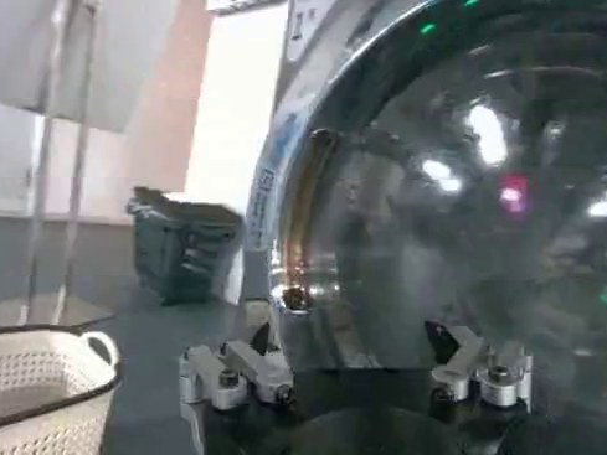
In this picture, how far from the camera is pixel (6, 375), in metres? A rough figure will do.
It's 0.75 m away.
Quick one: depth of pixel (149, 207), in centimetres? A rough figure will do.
Roughly 158 cm from the viewpoint.
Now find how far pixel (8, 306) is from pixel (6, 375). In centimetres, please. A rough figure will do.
~76 cm
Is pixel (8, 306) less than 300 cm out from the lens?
yes
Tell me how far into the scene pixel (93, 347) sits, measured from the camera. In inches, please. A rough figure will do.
30 in from the camera.
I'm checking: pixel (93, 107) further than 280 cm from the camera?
no
